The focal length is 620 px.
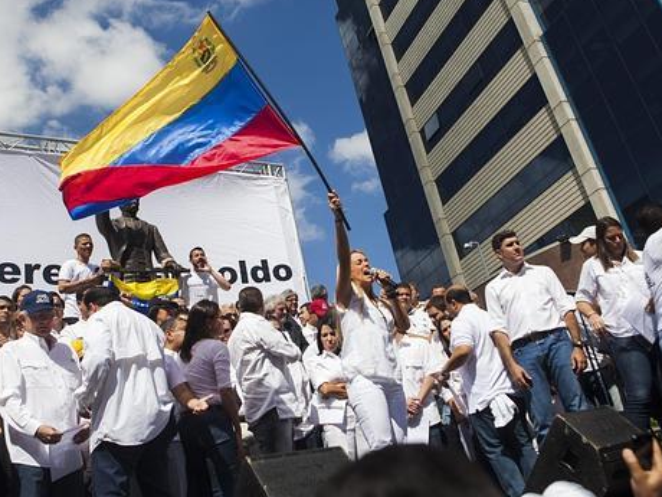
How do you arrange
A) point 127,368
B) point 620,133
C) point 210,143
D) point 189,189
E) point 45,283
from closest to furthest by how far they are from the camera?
point 127,368 → point 210,143 → point 45,283 → point 189,189 → point 620,133

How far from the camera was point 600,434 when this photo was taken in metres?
3.25

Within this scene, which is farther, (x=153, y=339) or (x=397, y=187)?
(x=397, y=187)

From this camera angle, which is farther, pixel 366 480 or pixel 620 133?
pixel 620 133

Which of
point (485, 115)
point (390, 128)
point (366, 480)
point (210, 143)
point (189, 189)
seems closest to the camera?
point (366, 480)

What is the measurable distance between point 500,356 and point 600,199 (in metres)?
19.7

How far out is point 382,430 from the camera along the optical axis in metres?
3.71

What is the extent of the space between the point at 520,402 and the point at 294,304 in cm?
486

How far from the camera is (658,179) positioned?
2010 cm

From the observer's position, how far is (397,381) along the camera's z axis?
3.93m

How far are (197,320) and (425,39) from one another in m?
30.3

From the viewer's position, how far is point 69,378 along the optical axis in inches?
159

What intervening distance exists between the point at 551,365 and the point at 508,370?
11.9 inches

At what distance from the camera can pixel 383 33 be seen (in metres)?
35.8

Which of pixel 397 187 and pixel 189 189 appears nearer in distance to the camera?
pixel 189 189

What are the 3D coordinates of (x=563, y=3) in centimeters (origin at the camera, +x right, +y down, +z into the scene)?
(883, -930, 2391)

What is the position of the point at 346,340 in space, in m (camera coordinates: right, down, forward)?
(0.10, 0.59, 3.97)

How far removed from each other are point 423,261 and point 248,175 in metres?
24.0

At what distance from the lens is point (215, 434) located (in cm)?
446

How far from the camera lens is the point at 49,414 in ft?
12.4

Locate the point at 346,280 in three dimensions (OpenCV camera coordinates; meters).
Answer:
(0.09, 0.20, 3.90)

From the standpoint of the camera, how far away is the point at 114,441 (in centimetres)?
360

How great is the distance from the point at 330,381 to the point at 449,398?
1.24 meters
